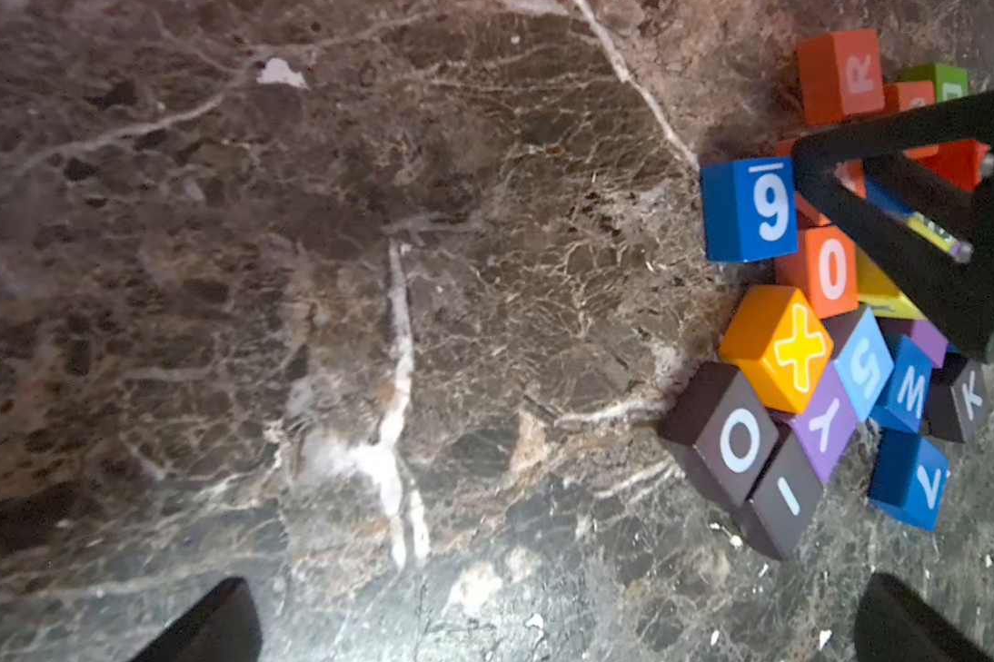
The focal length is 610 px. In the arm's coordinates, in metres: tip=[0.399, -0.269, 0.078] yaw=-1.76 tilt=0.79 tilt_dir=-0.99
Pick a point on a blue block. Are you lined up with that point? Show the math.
Blue block: pixel (747, 207)
Where the gripper would land, going straight down: (405, 503)
Offset right in the picture ≈ 0.103 m
Offset up in the picture ≈ 0.071 m
Picture right, in the arm's axes = (cos(yaw), sin(yaw)) = (cos(-1.76), sin(-1.76)) = (-0.188, -0.982)
Picture up, in the arm's axes = (-sin(yaw), cos(yaw)) = (0.982, -0.188)
Move = offset right × picture right + offset up × picture up = 0.103 × (-0.188, -0.982) + 0.071 × (0.982, -0.188) = (0.050, -0.114) m
Target = tip + move = (0.399, -0.269) + (0.050, -0.114) = (0.449, -0.383) m
Distance to move = √(0.050² + (-0.114)²) = 0.124 m
Lined up (within 0.02 m)? 0.124 ≥ 0.02, so no
